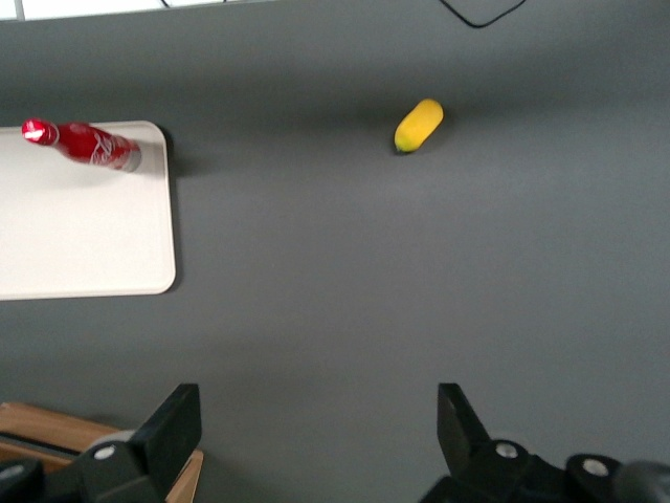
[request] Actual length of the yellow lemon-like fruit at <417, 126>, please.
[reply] 3.4 inches
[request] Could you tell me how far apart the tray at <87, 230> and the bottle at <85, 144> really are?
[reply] 7.3 inches
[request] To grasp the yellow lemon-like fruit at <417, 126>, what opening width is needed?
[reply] 1.7 inches
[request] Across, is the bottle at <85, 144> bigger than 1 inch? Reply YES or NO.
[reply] YES
